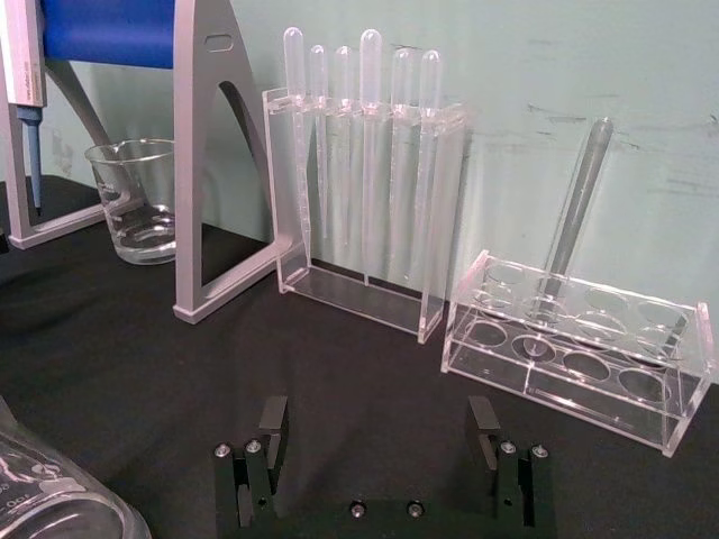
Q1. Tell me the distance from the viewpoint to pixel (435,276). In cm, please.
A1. 37.9 cm.

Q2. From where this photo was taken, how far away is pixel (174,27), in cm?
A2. 32.2 cm.

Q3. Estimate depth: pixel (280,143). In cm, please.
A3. 37.3 cm.

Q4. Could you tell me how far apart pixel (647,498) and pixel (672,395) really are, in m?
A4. 0.079 m.

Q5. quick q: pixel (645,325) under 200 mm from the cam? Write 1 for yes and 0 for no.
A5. 0

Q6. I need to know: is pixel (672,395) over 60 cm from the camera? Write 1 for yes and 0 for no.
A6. 0

